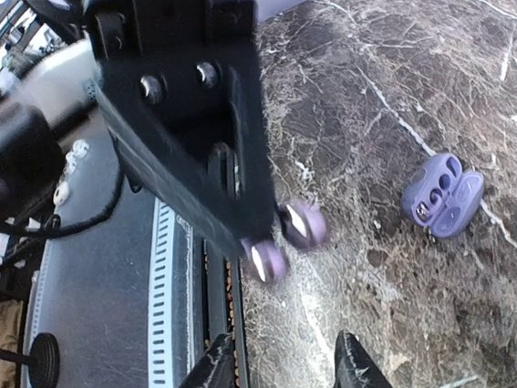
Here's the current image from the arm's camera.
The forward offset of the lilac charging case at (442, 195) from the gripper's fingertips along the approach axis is 13.4 centimeters.
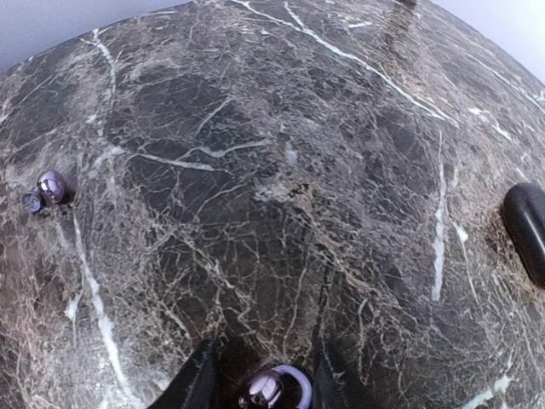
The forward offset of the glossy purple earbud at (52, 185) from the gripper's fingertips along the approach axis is 5.0 centimeters.
